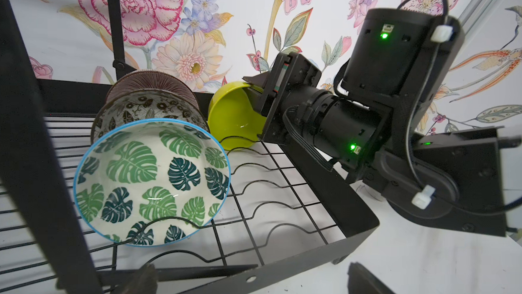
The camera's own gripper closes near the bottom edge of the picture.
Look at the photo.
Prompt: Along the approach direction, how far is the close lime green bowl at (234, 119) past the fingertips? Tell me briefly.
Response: Around 28.5 cm to go.

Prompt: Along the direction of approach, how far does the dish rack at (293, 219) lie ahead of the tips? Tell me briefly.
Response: 13.7 cm.

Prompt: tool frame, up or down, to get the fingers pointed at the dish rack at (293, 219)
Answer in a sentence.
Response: Shift down.

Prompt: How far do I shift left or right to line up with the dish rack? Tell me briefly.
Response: About 5.6 cm right.

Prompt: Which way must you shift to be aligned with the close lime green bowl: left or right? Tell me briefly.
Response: Left, no doubt.

